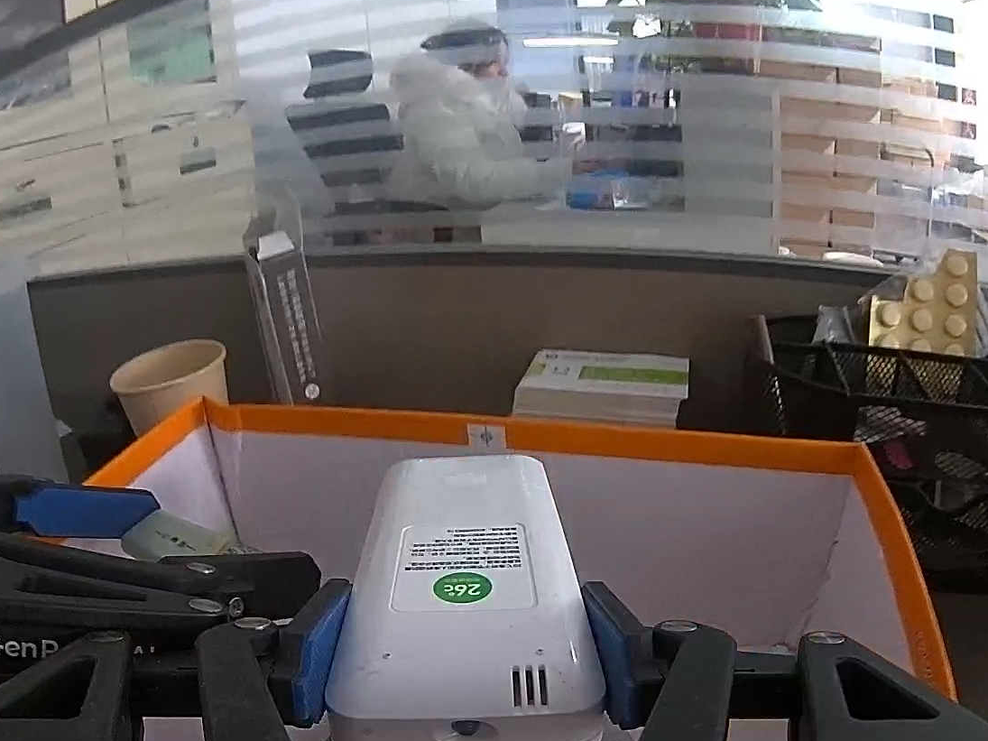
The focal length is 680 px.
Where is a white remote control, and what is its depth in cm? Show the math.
Pixel: (465, 585)
Endpoints: (345, 618), (583, 604)
Span in pixels = √((583 − 345)² + (618 − 604)²) = 238 px
True span ≈ 4.3 cm
Depth = focal length × true span ÷ span in pixels = 680 × 4.3 ÷ 238 = 12.3 cm
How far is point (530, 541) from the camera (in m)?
0.137
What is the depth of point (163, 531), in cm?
22.5
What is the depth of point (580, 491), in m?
0.255
